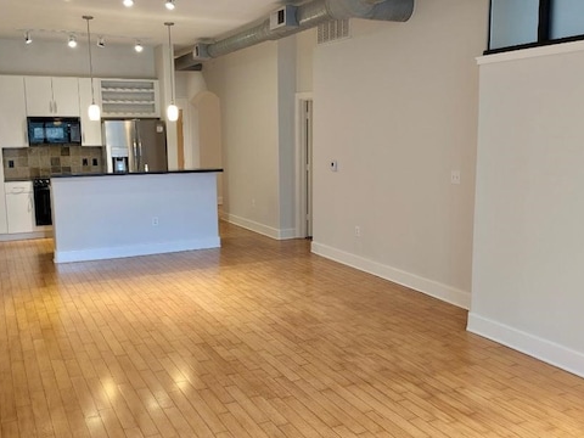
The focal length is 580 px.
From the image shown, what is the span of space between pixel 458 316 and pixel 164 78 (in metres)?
6.35

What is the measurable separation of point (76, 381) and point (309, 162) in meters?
5.25

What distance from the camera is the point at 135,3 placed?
612 cm

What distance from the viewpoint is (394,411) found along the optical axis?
3.22 meters

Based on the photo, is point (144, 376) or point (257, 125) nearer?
point (144, 376)

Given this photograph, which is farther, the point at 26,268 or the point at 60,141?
the point at 60,141

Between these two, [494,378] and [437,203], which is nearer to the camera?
[494,378]

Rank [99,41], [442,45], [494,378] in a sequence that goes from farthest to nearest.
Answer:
[99,41] → [442,45] → [494,378]

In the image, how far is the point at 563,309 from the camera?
3745 mm

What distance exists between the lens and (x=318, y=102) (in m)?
7.12

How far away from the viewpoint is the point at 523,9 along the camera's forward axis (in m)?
4.10

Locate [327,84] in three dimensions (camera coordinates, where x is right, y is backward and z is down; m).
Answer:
(0.43, -6.91, -1.60)

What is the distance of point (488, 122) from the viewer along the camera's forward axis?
13.7 feet

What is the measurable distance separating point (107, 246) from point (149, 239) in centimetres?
52

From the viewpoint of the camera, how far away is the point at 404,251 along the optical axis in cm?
582

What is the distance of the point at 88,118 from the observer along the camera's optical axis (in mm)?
9044

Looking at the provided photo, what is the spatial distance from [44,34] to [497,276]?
279 inches

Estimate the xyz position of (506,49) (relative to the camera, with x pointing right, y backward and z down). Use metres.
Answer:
(1.50, -4.01, -1.18)

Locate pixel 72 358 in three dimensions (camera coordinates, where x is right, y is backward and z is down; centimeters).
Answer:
(-152, -404, 96)

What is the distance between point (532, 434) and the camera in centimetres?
294

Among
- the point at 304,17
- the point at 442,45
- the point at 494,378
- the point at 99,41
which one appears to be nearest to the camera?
the point at 494,378

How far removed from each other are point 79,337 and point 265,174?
4676 mm

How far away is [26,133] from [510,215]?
23.8ft
